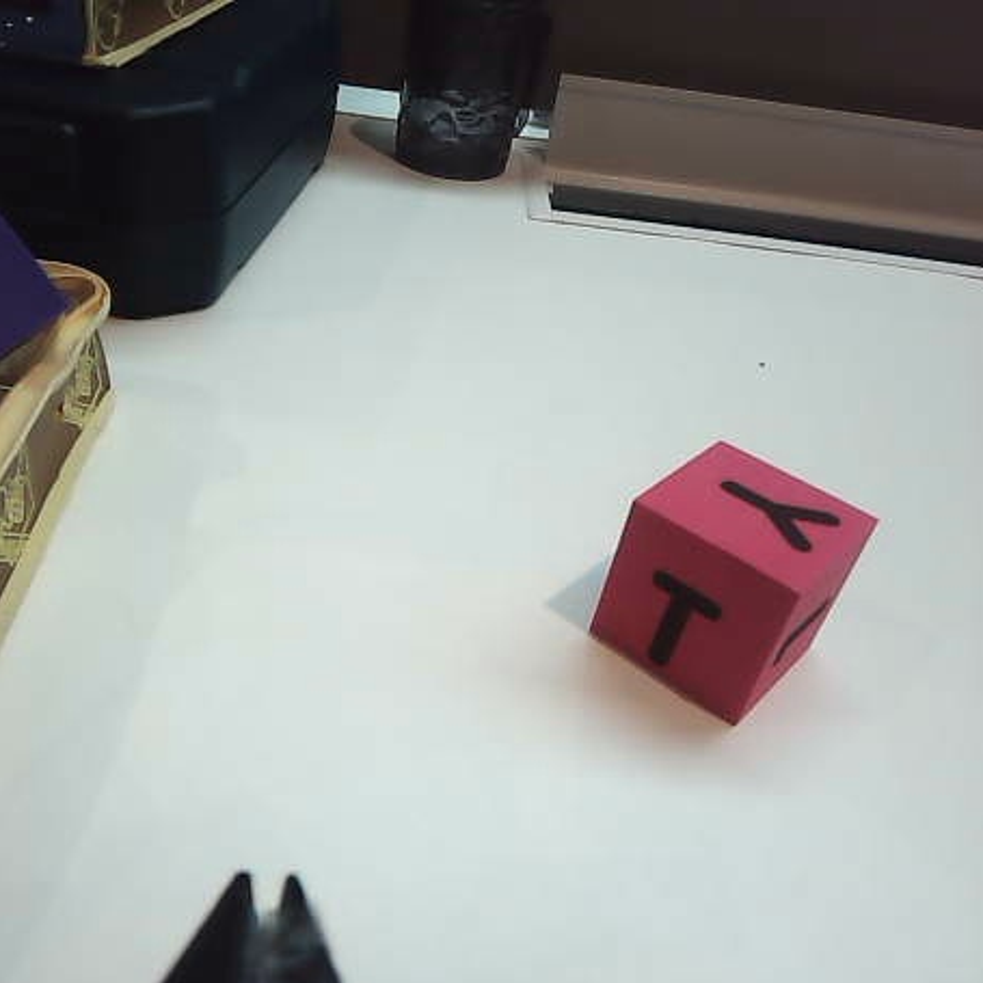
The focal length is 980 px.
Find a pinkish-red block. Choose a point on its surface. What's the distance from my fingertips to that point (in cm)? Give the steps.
Where the fingertips would meet: pixel (263, 914), depth ≈ 9.5 cm
Pinkish-red block: pixel (733, 562), depth ≈ 25.6 cm
Forward = object depth - fingertip depth = 25.6 - 9.5 = 16.1 cm
Right of the fingertips ≈ 10.6 cm
Down from the fingertips ≈ -2.7 cm
Straight-line distance = sqrt(forward^2 + right^2 + down^2) = sqrt(16.1^2 + 10.6^2 + (-2.7)^2) = 19.5 cm
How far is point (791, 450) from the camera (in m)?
0.40
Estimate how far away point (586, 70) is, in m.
0.65
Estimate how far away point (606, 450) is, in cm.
38.6
